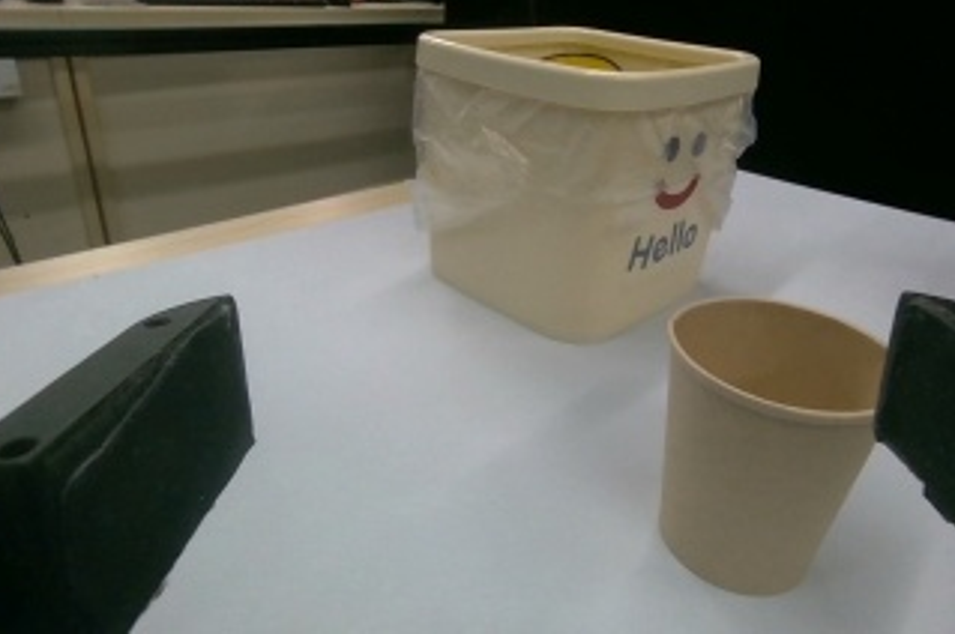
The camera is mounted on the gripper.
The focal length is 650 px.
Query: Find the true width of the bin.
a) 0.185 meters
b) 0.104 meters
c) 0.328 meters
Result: a
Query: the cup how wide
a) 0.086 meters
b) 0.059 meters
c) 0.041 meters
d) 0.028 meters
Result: b
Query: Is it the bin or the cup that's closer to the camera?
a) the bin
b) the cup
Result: b
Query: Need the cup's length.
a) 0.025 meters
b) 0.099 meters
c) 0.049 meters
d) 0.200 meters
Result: b
